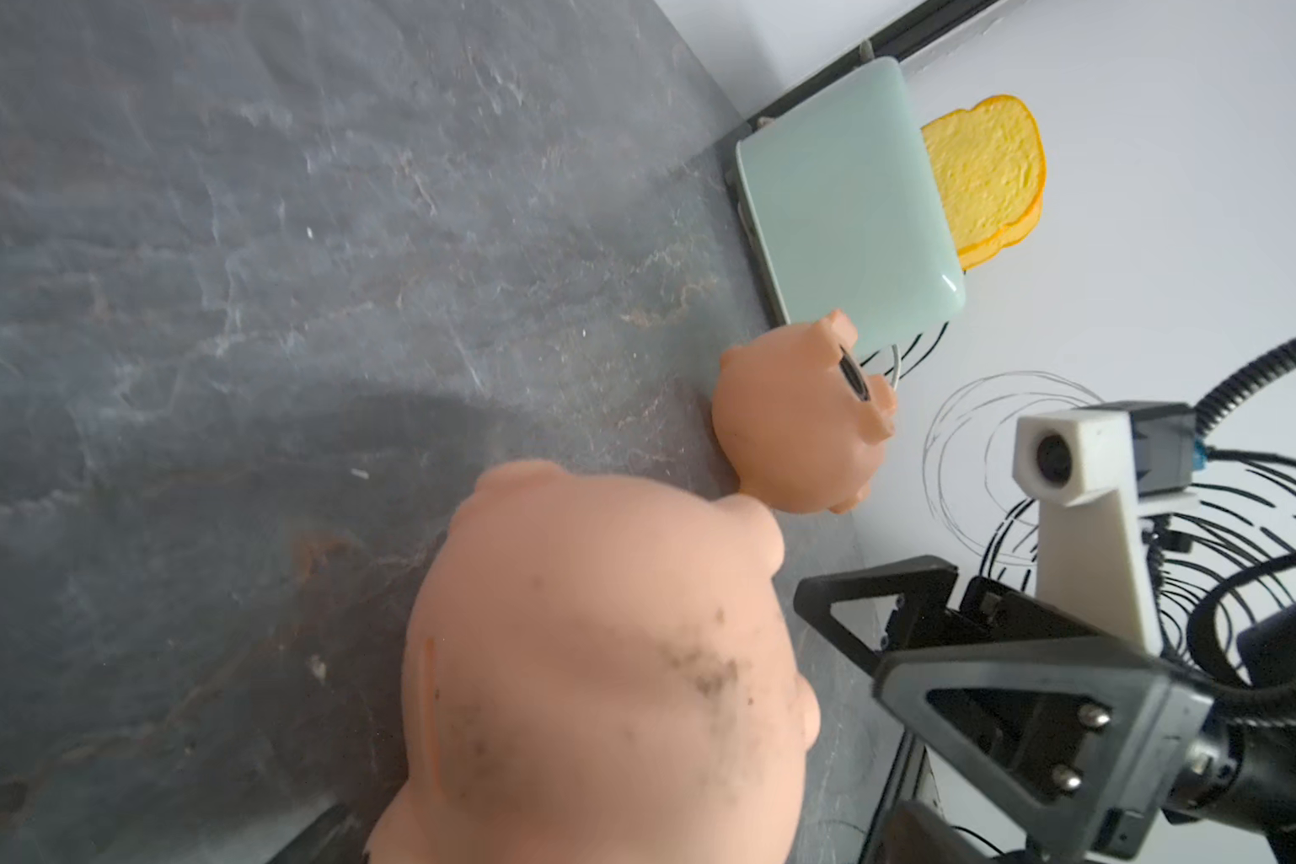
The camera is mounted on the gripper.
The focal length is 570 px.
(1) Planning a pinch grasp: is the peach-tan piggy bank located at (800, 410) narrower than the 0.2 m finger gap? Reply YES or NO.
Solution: YES
